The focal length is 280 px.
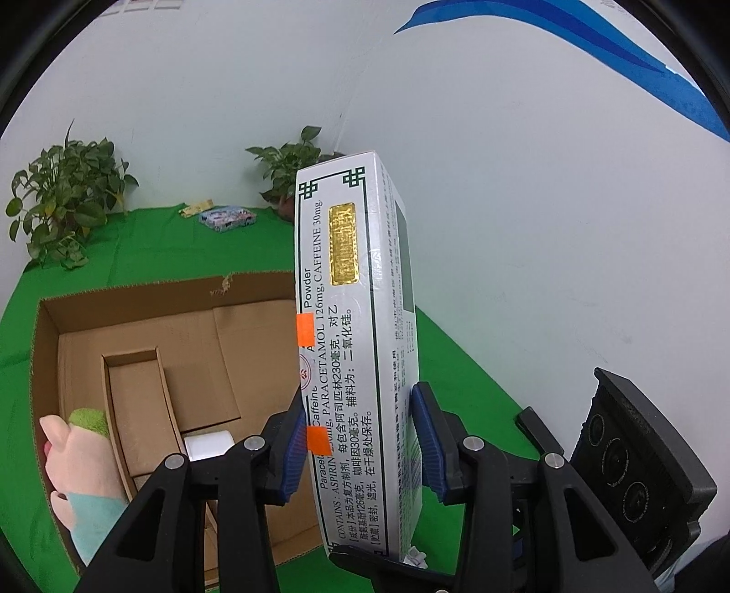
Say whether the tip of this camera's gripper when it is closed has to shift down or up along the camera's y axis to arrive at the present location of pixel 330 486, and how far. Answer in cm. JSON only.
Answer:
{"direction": "down", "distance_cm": 3.6}

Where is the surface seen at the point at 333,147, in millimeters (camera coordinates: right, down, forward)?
(-140, -749, 1082)

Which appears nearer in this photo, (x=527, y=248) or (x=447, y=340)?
(x=527, y=248)

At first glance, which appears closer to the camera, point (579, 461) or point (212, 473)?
point (212, 473)

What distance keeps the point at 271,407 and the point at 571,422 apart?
0.714 meters

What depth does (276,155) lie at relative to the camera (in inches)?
36.05

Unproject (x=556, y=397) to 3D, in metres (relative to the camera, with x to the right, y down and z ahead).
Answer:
(0.498, 0.215, 0.578)

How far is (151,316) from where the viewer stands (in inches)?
12.52

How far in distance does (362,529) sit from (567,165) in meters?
0.770

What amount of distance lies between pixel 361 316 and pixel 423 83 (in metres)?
1.013

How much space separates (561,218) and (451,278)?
364 millimetres

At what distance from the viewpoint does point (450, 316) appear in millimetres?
802

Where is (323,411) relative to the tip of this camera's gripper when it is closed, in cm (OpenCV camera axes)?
(-1.5, 0.2, -3.0)

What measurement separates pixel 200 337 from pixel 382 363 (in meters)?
0.361

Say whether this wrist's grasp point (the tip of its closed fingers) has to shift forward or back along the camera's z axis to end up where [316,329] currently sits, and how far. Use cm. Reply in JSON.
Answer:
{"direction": "back", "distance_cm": 2.8}

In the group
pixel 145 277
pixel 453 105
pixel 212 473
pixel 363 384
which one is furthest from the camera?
pixel 453 105

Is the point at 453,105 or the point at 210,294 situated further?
the point at 453,105

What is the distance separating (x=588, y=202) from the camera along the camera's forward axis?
0.457m

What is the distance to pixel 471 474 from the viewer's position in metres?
0.068

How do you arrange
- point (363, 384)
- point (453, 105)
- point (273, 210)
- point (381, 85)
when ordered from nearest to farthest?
point (363, 384) < point (453, 105) < point (381, 85) < point (273, 210)

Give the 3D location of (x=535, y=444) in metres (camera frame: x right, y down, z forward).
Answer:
(0.421, 0.320, 0.540)

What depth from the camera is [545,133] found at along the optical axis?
48.7 centimetres

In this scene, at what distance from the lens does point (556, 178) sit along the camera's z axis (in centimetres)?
50.3

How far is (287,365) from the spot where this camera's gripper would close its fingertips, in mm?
306

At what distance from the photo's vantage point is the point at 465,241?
0.728 metres

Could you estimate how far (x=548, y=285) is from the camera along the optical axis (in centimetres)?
57.6
